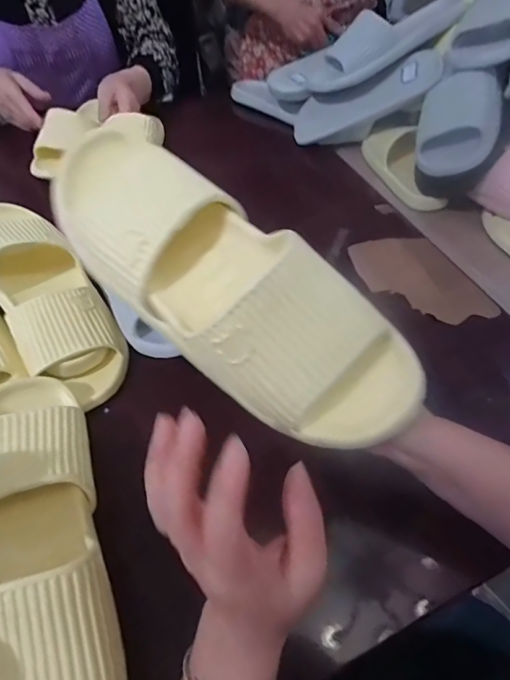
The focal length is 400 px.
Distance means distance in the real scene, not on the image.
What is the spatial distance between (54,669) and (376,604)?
32.3 cm

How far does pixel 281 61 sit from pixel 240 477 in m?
1.000

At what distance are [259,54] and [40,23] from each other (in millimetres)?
449

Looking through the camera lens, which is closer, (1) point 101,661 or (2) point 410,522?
(1) point 101,661

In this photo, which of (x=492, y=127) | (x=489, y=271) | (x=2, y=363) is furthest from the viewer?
(x=489, y=271)

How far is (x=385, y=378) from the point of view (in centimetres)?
25.6

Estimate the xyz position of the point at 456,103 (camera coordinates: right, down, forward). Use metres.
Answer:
(0.274, -0.321, 0.542)

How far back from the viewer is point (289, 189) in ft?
2.369

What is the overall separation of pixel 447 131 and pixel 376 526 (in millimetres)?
521

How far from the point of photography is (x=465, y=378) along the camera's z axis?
47.1 centimetres

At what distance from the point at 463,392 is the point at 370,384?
0.887 ft

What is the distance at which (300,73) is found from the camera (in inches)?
29.20

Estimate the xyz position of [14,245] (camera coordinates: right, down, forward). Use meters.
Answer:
(-0.261, -0.102, 0.432)

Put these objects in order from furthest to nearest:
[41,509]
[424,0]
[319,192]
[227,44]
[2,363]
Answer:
[227,44], [424,0], [319,192], [2,363], [41,509]

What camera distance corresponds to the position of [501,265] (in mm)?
590

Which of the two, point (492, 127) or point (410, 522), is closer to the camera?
point (410, 522)

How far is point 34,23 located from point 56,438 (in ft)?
2.601

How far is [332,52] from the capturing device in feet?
2.297

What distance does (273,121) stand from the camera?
31.14 inches

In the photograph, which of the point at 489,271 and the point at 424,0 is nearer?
the point at 489,271

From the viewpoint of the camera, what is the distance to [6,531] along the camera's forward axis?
273mm

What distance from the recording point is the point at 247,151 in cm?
78.2

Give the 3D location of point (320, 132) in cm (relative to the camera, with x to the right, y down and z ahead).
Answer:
(12.5, -39.4, 75.8)
